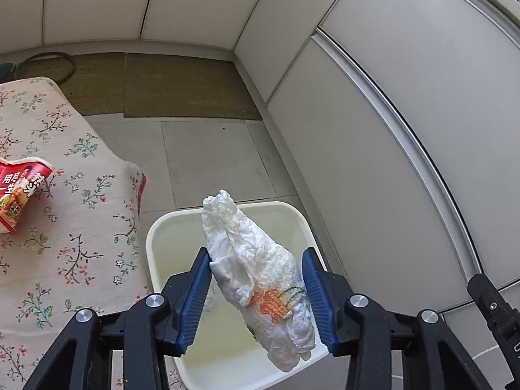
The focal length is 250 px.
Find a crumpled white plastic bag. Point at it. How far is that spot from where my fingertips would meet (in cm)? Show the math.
Where the fingertips would meet: pixel (258, 258), depth ≈ 13.1 cm
Crumpled white plastic bag: pixel (255, 252), depth ≈ 10.7 cm
Ahead = object depth − fingertip depth = 10.7 − 13.1 = -2.4 cm
Right of the fingertips ≈ -0.1 cm
Down from the fingertips ≈ -0.9 cm
Distance = √(ahead² + right² + down²) = √((-2.4)² + (-0.1)² + (-0.9)²) = 2.6 cm
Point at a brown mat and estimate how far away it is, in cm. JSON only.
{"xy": [187, 85], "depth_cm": 81.4}
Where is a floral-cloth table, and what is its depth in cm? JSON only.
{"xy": [61, 252], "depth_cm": 19.3}
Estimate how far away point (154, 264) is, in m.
0.235
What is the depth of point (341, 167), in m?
0.557
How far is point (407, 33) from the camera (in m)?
0.347
